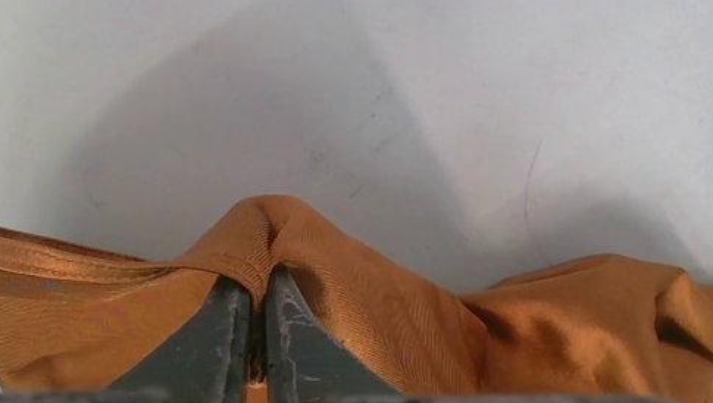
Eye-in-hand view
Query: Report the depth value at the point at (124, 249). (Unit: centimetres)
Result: Around 25.0 centimeters
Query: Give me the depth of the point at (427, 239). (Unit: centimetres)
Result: Around 29.6 centimeters
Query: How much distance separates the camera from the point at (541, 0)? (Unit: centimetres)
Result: Around 29.6 centimeters
